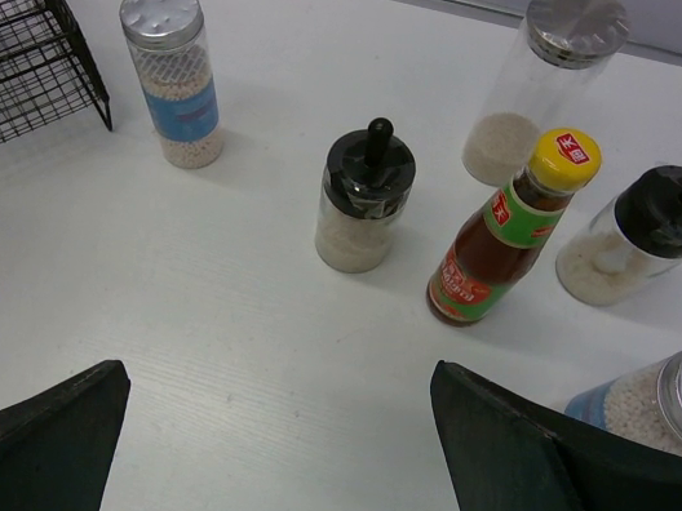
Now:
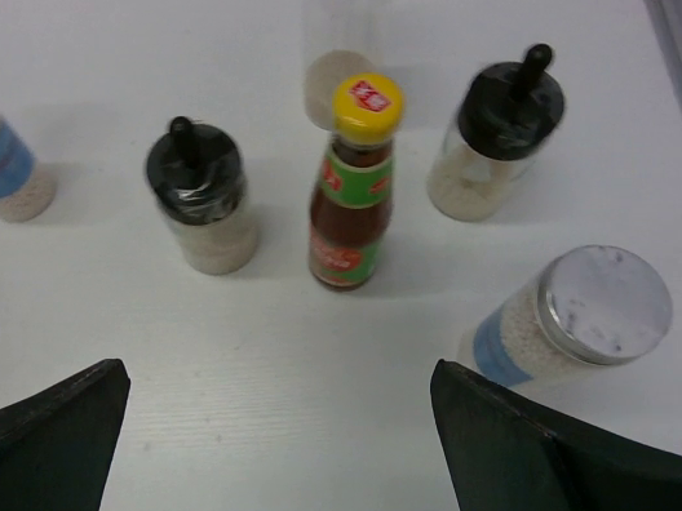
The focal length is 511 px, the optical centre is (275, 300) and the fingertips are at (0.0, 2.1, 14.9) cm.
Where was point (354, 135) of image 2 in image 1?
[544, 176]
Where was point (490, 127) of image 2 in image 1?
[651, 218]
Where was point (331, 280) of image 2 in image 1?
[445, 310]
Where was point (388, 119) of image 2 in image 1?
[582, 173]
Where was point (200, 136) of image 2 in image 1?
[389, 142]
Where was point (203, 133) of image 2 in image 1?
[388, 141]
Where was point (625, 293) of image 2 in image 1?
out of view
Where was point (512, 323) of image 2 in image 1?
[621, 396]
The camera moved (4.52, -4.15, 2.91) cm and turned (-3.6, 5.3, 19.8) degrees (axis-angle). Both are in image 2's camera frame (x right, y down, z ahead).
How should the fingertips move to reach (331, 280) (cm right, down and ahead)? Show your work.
Same point in image 1: (445, 310)
Lens distortion: small
Corrected for the turn = (445, 310) rotated by (3.6, -5.3, -19.8) degrees = (383, 230)
Parallax in x = 383 - 331 = 52 px
Pixels from centre = 383 - 275 = 108 px
Depth = (focal length * move right - pixels from centre * move ahead) / parallax = (511 * 4.52 - 108 * 2.91) / 52 = (2309.72 - 314.28) / 52 = 1995.44 / 52 = 38.4 cm
Right of the camera = (x - centre x) * depth / focal length = (331 - 275) * 38.4 / 511 = 4.2 cm
Down from the camera = (y - centre y) * depth / focal length = (280 - 300) * 38.4 / 511 = -1.5 cm
From the fingertips = (right, down, depth) - fingertips = (4.2, -1.5, 38.4) - (0.0, 2.1, 14.9) = (4.2, -3.6, 23.5) cm
Between the fingers? no
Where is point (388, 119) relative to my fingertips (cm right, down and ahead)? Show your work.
Same point in image 1: (582, 173)
Lens distortion: small
Corrected for the turn = (582, 173) rotated by (3.6, -5.3, -19.8) degrees = (464, 58)
Parallax in x = 464 - 388 = 76 px
Pixels from centre = 464 - 275 = 189 px
Depth = (focal length * move right - pixels from centre * move ahead) / parallax = (511 * 4.52 - 189 * 2.91) / 76 = (2309.72 - 549.99) / 76 = 1759.73 / 76 = 23.2 cm
Right of the camera = (x - centre x) * depth / focal length = (388 - 275) * 23.2 / 511 = 5.1 cm
Down from the camera = (y - centre y) * depth / focal length = (119 - 300) * 23.2 / 511 = -8.2 cm
From the fingertips = (right, down, depth) - fingertips = (5.1, -8.2, 23.2) - (0.0, 2.1, 14.9) = (5.1, -10.3, 8.3) cm
Between the fingers? no
